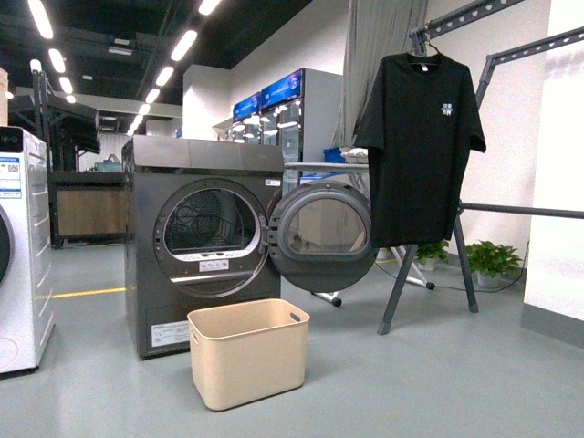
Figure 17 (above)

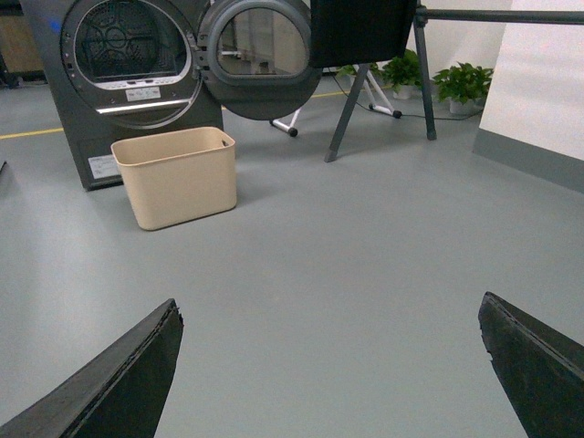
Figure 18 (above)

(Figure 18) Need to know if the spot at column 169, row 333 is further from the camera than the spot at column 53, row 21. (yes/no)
no
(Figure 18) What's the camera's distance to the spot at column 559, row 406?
7.4 cm
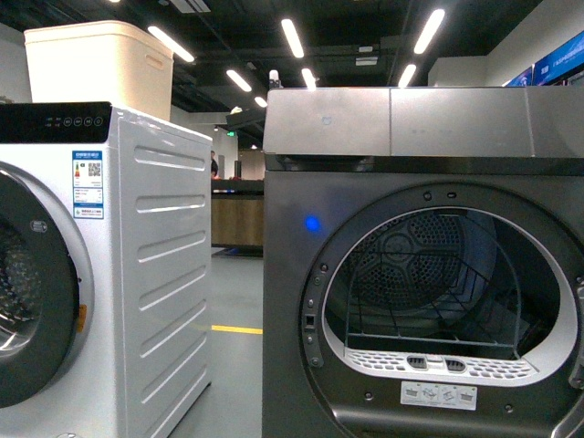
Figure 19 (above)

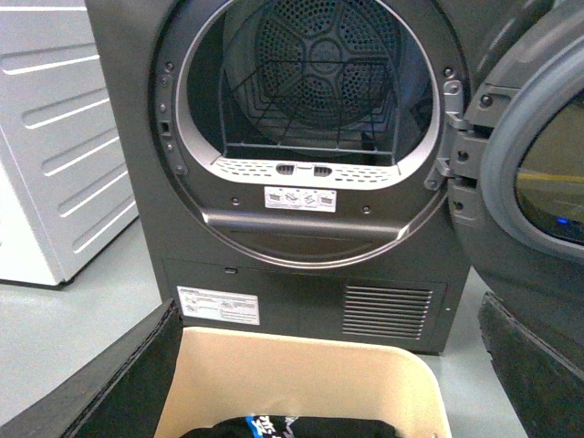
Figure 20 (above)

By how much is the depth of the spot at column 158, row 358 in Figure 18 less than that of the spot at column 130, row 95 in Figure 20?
44.5 cm
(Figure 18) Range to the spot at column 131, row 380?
7.5 cm
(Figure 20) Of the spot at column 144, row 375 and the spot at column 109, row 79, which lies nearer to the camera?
the spot at column 144, row 375
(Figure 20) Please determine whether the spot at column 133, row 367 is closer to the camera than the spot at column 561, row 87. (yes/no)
yes
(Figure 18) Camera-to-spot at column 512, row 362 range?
8.6 cm
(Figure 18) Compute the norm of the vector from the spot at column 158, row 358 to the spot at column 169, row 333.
0.7 cm
